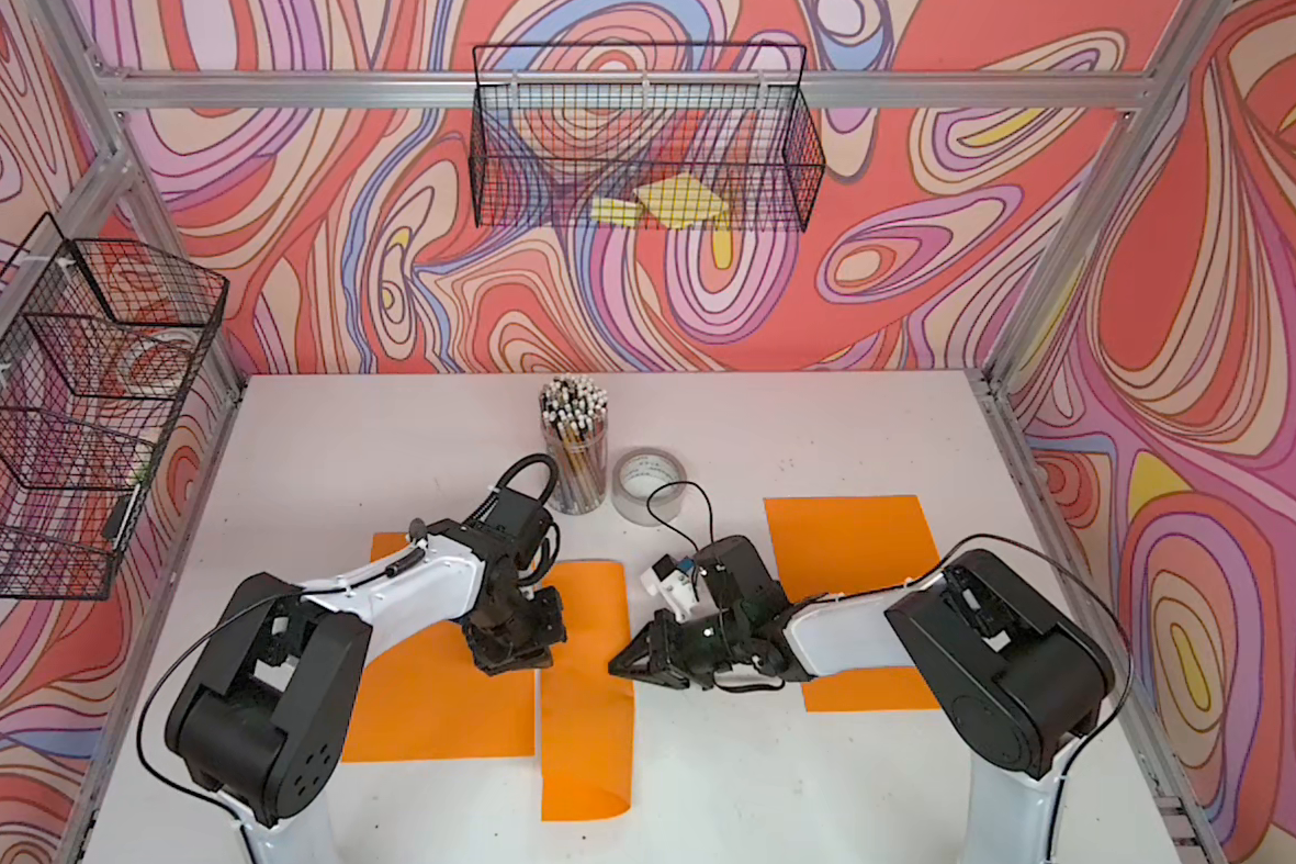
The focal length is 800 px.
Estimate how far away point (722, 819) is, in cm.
83.2
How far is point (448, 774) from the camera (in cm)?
87.0
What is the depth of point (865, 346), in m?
1.25
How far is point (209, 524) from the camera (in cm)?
107.6
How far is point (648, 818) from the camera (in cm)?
83.7
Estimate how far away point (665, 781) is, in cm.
85.4
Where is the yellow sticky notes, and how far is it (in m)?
(679, 198), 0.933 m
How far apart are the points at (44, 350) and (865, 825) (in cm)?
95.4
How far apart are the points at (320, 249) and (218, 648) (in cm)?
72.9
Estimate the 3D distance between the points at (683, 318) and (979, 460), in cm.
46.7
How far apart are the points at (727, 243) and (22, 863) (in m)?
1.07
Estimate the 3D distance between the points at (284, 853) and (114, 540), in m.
0.34
